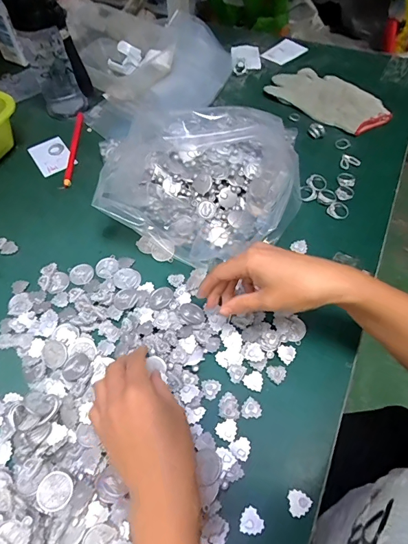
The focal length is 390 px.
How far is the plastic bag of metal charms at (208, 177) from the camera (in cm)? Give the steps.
Endpoints: (94, 190), (300, 189)
Actual size ≈ 26.5 cm
Size in pixels = √((300 - 94)² + (190 - 189)²) = 206 px
Depth = focal length · actual size / size in pixels = 390 · 26.5 / 206 = 50.2 cm
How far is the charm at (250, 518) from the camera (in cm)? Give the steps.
Endpoints: (251, 505), (251, 535)
Actual size ≈ 2.6 cm
Size in pixels = 535 - 505 = 30 px
Depth = focal length · actual size / size in pixels = 390 · 2.6 / 30 = 33.8 cm
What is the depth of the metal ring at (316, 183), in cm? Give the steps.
Endpoints: (305, 182), (326, 182)
Actual size ≈ 2.9 cm
Size in pixels = 326 - 305 = 21 px
Depth = focal length · actual size / size in pixels = 390 · 2.9 / 21 = 53.9 cm
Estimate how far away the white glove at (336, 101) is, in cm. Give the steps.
Endpoints: (274, 75), (384, 124)
Actual size ≈ 19.6 cm
Size in pixels = √((384 - 274)² + (124 - 75)²) = 120 px
Depth = focal length · actual size / size in pixels = 390 · 19.6 / 120 = 63.7 cm
